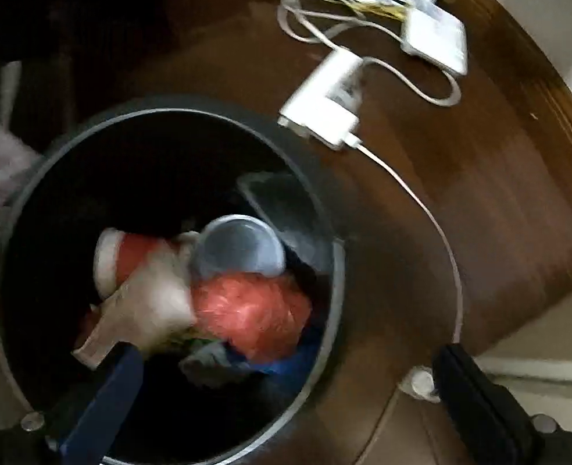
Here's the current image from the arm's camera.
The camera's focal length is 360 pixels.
Relative to the camera, is the spot at pixel (x=55, y=145) nearer than the bin near (x=120, y=169)? Answer in JSON.
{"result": true}
What's the distance to the spot at pixel (x=520, y=226) from the camera position, in centimeters? Answer in JSON.
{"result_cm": 44.1}
Where in the image can you see a power strip? Answer in JSON.
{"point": [329, 105]}
Checking: how far is the spot at pixel (x=421, y=127) from my camera right now, in centimeters? Answer in JSON.
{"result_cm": 48.2}
Camera-to-wrapper near (x=149, y=303) range, in centimeters? Answer in JSON.
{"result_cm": 27.4}
